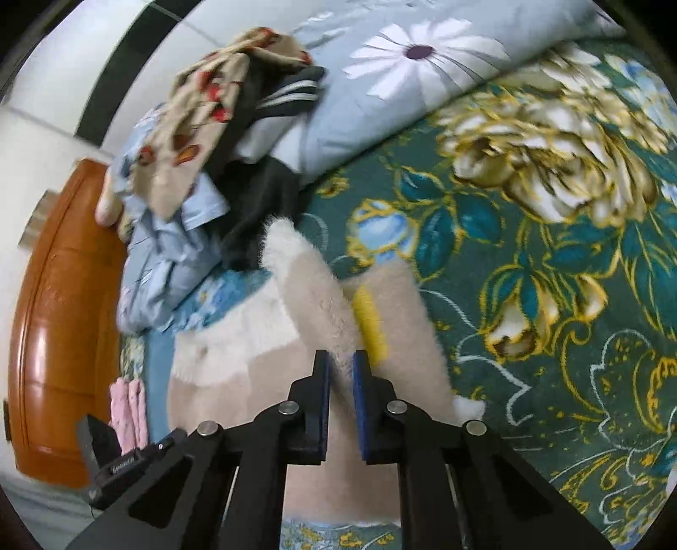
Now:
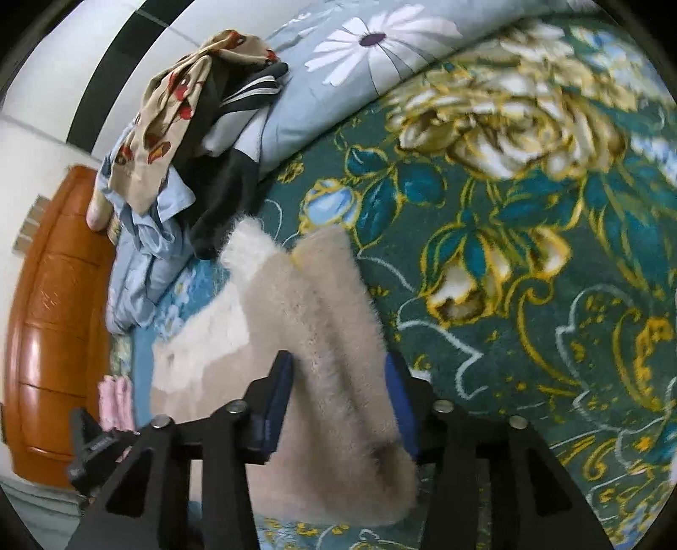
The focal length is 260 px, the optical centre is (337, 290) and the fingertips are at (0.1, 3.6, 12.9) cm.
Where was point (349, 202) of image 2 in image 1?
[405, 229]
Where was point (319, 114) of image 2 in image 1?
[366, 127]
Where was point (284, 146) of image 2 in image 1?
[328, 159]
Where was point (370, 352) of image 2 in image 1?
[432, 380]
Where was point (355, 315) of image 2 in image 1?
[418, 345]
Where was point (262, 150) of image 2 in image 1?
[304, 162]
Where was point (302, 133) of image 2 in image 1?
[347, 147]
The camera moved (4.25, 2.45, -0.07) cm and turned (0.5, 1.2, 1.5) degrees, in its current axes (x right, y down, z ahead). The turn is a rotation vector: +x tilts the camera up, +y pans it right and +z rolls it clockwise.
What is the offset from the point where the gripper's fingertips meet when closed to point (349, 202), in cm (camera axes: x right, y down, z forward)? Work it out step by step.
Same point in image 1: (405, 229)
Lens distortion: small
Without the rotation = (405, 229) rotated by (-0.5, -1.2, -1.5) degrees = (398, 230)
Parallax in x = 398 - 349 = 49 px
Pixels from centre = 398 - 337 = 61 px
Depth = (focal length × move right - pixels from centre × move ahead) / parallax = (260 × 4.25 - 61 × (-0.07)) / 49 = (1105 - (-4.27)) / 49 = 1109.27 / 49 = 22.6 cm
Right of the camera ≈ 1.1 cm
Down from the camera ≈ -8.0 cm
From the fingertips = (right, down, depth) - fingertips = (1.1, -8.0, 22.6) - (0.1, 3.6, 12.9) = (1.0, -11.6, 9.7) cm
Between the fingers? no
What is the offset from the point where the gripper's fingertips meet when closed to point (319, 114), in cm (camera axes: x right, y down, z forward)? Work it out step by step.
Same point in image 1: (366, 127)
Lens distortion: too large to triangulate
Depth ≈ 24.6 cm
Right of the camera ≈ -2.0 cm
Down from the camera ≈ -20.2 cm
From the fingertips = (right, down, depth) - fingertips = (-2.0, -20.2, 24.6) - (0.1, 3.6, 12.9) = (-2.1, -23.8, 11.7) cm
Between the fingers? no
